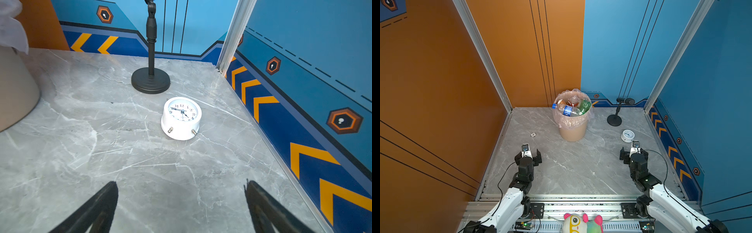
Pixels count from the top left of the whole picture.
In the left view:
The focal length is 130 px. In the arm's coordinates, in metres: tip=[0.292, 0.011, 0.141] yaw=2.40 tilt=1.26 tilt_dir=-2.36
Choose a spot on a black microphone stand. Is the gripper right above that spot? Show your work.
Black microphone stand: at (150, 81)
Where the gripper would land: (166, 220)
Offset right in the image: about -0.069 m
Offset up in the image: about 0.291 m
Image right, in the arm's axes = (cos(yaw), sin(yaw)) = (cos(2.40), sin(2.40)) = (-0.737, 0.675)
Image up, in the arm's axes = (-sin(yaw), cos(yaw)) = (-0.675, -0.737)
Move = offset right * image right + offset up * image up = -0.069 * (-0.737, 0.675) + 0.291 * (-0.675, -0.737) = (-0.146, -0.261) m
Target = tip + move = (0.292, 0.011) + (-0.146, -0.261) = (0.146, -0.250) m
Length of the move = sqrt((-0.146)^2 + (-0.261)^2) = 0.299 m
Lined up (within 0.02 m)? 0.299 >= 0.02, so no
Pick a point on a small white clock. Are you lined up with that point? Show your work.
Small white clock: at (182, 117)
Where the gripper would land: (166, 220)
Offset right in the image: about 0.018 m
Offset up in the image: about 0.155 m
Image right, in the arm's axes = (cos(yaw), sin(yaw)) = (cos(2.40), sin(2.40)) = (-0.737, 0.675)
Image up, in the arm's axes = (-sin(yaw), cos(yaw)) = (-0.675, -0.737)
Move = offset right * image right + offset up * image up = 0.018 * (-0.737, 0.675) + 0.155 * (-0.675, -0.737) = (-0.118, -0.102) m
Target = tip + move = (0.292, 0.011) + (-0.118, -0.102) = (0.174, -0.091) m
Length of the move = sqrt((-0.118)^2 + (-0.102)^2) = 0.156 m
Lined up (within 0.02 m)? 0.156 >= 0.02, so no
